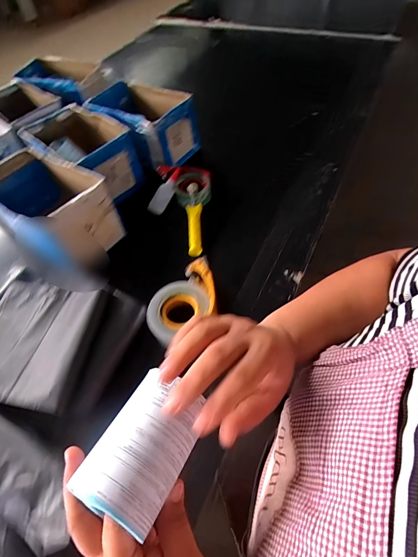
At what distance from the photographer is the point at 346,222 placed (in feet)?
4.39

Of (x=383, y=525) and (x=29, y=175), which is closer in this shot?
(x=383, y=525)

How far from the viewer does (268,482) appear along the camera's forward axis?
0.31 metres

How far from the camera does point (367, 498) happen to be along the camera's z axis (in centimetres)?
19.1

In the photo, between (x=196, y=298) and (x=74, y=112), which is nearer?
(x=196, y=298)

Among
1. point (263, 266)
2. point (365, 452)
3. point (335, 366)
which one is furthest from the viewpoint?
point (263, 266)

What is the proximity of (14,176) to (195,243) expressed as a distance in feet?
1.37

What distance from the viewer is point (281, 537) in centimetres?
22.7

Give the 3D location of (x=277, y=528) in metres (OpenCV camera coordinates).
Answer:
(0.053, 0.193, 0.238)

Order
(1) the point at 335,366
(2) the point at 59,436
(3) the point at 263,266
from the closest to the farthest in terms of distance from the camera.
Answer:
(1) the point at 335,366 < (2) the point at 59,436 < (3) the point at 263,266

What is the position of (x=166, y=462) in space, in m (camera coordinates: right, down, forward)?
(-0.032, 0.136, 0.228)

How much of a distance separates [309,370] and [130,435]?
18.6cm

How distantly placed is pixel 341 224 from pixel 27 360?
126.4cm

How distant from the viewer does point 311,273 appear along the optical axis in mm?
1290

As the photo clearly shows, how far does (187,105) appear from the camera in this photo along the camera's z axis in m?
0.81

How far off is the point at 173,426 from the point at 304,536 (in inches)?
4.53

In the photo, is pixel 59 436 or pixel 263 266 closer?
pixel 59 436

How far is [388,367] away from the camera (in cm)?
23.6

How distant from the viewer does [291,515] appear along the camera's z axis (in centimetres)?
23.4

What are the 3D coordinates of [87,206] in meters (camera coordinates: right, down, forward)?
(-0.240, -0.143, 0.612)

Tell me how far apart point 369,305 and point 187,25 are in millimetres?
1660

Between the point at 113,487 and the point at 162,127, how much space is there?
2.427ft

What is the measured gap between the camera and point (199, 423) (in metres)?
0.22
